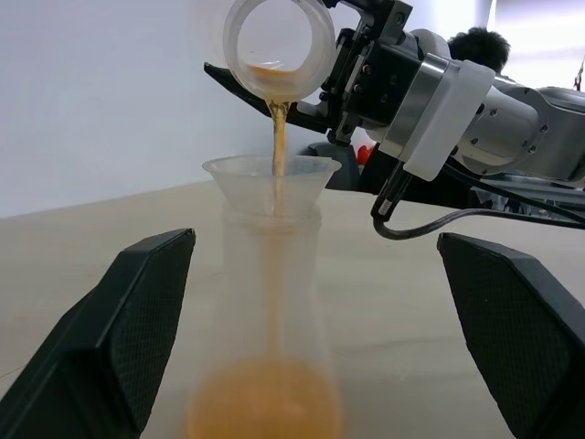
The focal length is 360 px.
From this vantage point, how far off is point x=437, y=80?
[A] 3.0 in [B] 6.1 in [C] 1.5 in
[B] 6.1 in
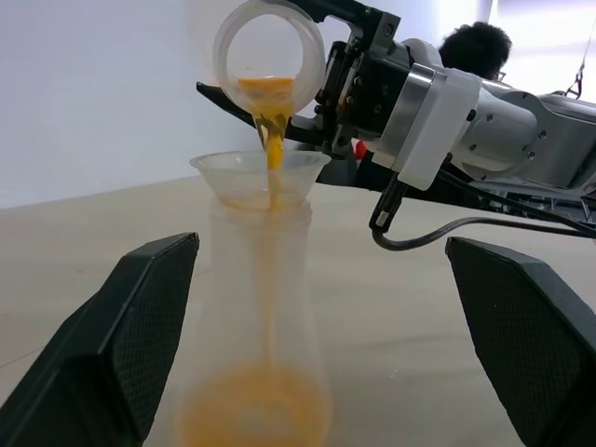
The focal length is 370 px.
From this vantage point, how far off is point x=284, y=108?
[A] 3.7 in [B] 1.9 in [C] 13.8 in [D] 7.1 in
[D] 7.1 in
